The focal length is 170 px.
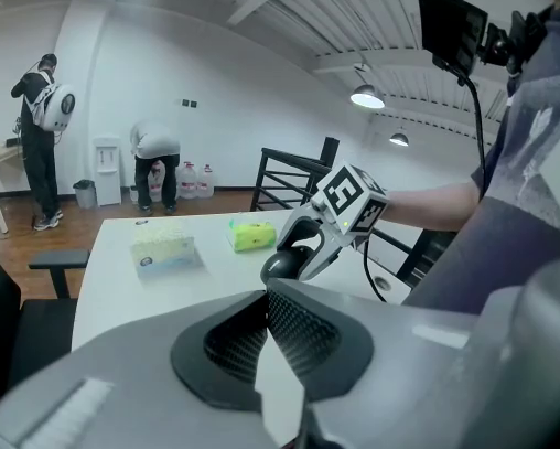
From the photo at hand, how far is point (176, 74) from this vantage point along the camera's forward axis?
1.407 metres

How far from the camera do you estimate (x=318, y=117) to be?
3.022 m

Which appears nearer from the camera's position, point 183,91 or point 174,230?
point 174,230

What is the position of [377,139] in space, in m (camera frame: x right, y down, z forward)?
(2.770, -2.255, 3.988)

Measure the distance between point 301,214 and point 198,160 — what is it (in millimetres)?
2422

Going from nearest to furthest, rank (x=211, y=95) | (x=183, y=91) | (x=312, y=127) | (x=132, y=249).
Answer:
1. (x=132, y=249)
2. (x=183, y=91)
3. (x=211, y=95)
4. (x=312, y=127)

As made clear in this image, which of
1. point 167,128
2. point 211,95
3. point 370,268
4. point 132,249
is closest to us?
point 132,249

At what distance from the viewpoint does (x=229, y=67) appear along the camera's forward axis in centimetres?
173.4

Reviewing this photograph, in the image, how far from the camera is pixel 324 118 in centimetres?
312.8

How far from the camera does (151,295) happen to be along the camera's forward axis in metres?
0.249

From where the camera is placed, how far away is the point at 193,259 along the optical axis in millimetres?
353

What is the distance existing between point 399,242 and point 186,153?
2578mm

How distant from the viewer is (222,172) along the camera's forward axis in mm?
2477

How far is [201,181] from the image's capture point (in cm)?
215.9

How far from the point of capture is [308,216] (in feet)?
0.978

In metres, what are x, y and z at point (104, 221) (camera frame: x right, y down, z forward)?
(-0.504, 0.008, 0.330)

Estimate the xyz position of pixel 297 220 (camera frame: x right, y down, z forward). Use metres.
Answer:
(0.032, -0.008, 0.314)

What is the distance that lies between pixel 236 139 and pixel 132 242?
255.7cm

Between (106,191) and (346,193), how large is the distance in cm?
229.9

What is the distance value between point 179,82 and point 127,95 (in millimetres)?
716

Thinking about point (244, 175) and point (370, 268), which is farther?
point (244, 175)

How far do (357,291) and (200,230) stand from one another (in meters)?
0.491

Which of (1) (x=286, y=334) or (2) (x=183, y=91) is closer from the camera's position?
(1) (x=286, y=334)
